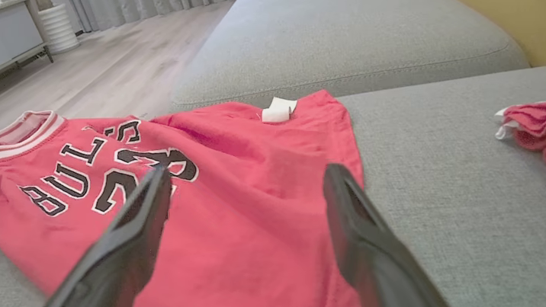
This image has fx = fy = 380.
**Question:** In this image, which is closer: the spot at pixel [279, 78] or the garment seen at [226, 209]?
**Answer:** the garment seen at [226, 209]

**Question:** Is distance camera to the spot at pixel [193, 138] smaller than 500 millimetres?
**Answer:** yep

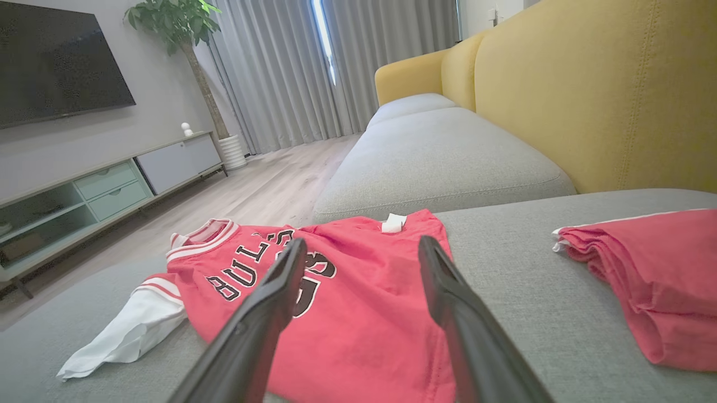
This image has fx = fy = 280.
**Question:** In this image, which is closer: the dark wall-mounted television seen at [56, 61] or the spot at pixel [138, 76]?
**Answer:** the dark wall-mounted television seen at [56, 61]

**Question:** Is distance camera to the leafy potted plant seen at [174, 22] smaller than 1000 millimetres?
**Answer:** nope

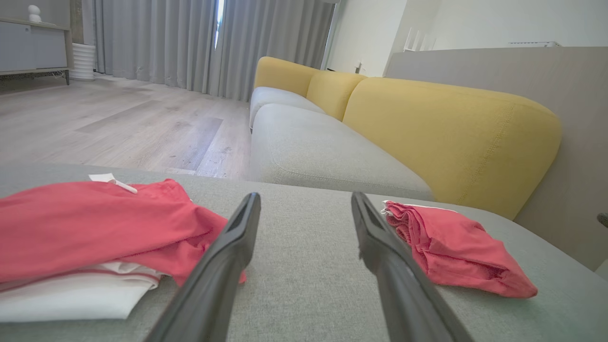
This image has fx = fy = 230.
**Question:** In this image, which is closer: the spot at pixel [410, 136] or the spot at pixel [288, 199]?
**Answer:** the spot at pixel [288, 199]

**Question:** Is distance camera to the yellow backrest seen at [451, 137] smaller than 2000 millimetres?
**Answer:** yep

